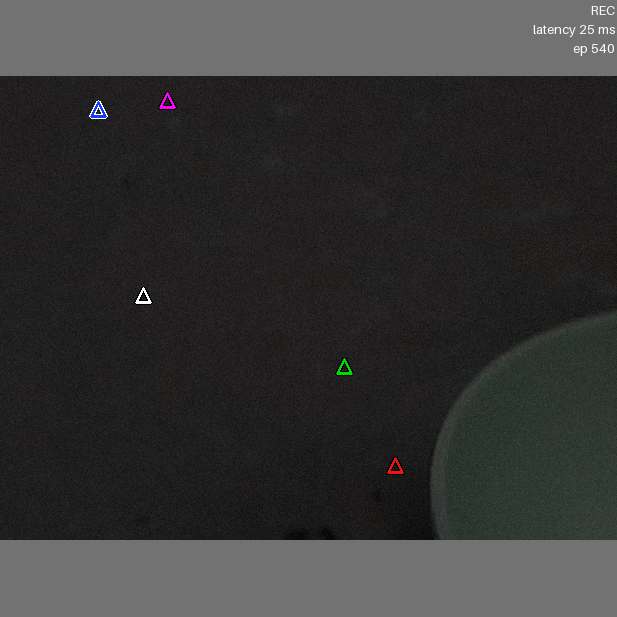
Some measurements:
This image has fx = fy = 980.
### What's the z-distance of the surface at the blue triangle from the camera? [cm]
Close to 61.1 centimeters.

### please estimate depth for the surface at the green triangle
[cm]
Depth: 37.3 centimeters.

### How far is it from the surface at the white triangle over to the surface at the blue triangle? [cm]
Just about 22.9 centimeters.

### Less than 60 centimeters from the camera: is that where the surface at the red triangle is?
Yes

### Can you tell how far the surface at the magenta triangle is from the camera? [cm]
The surface at the magenta triangle sits about 61.7 centimeters away.

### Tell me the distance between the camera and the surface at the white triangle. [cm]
Looks like 42.3 centimeters.

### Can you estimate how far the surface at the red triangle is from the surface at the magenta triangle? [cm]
The distance is about 36.4 centimeters.

